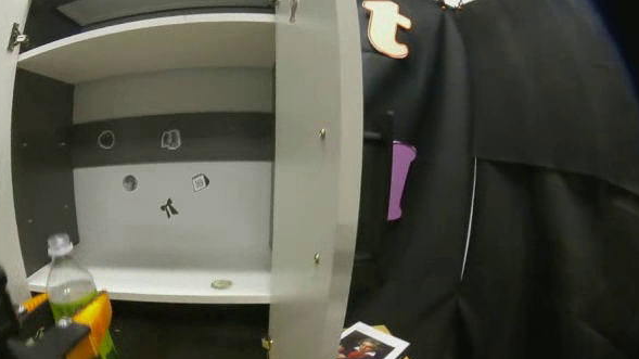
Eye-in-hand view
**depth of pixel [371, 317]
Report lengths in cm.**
114.1 cm

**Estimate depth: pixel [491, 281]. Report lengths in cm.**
106.2 cm

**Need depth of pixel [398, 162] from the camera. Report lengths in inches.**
44.4 in

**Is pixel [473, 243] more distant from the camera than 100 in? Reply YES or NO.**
NO

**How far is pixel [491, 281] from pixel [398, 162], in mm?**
613 mm

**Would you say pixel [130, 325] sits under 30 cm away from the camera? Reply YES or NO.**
NO

